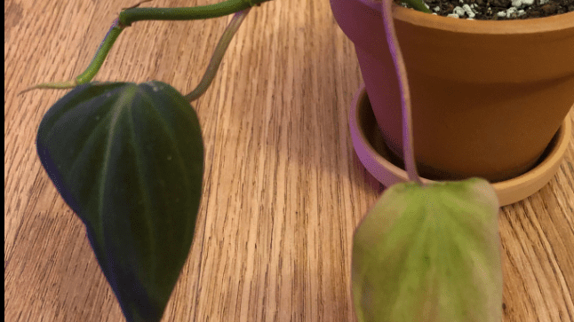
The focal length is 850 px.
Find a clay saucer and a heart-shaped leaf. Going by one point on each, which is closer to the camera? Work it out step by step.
Clay saucer: at (395, 170), depth ~ 38.6 cm
Heart-shaped leaf: at (130, 191), depth ~ 25.3 cm
Compare the depths: 25.3 < 38.6
Closer to the camera: heart-shaped leaf
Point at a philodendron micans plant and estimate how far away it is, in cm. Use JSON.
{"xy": [392, 240], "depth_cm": 25.3}
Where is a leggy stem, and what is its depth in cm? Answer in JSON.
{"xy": [223, 10], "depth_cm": 28.7}
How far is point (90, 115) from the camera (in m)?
0.262
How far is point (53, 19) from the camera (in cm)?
52.3
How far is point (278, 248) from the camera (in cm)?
38.7
